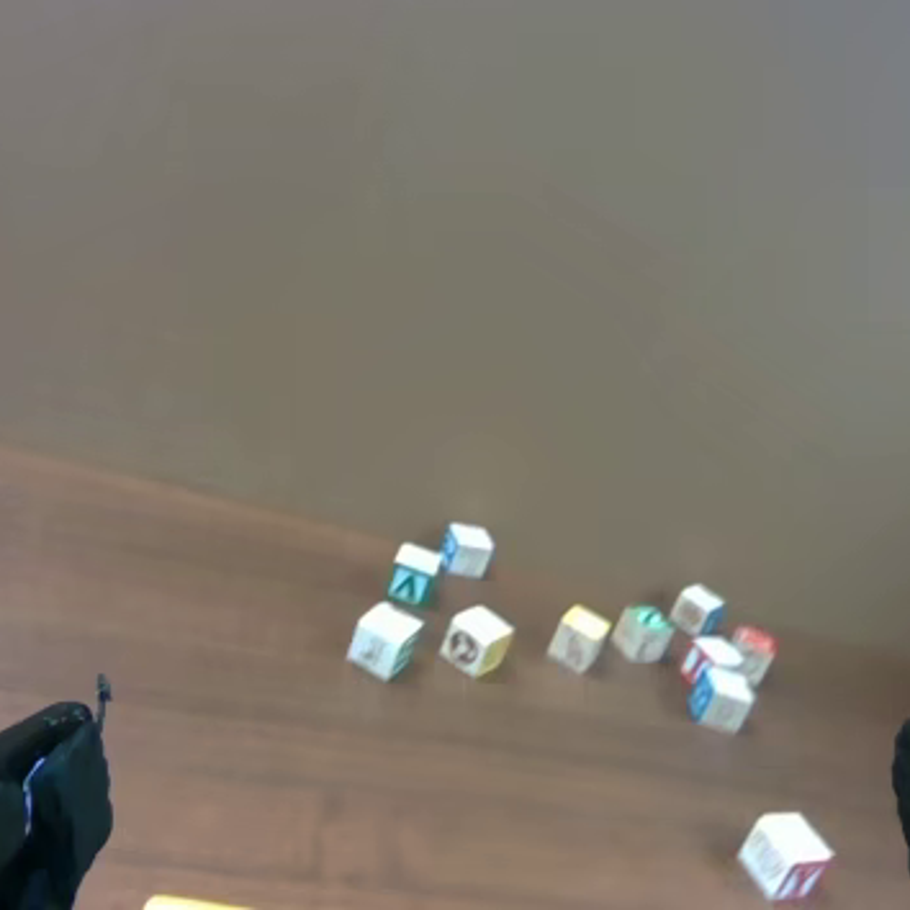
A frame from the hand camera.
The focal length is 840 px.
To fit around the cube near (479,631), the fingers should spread 4.2 cm.
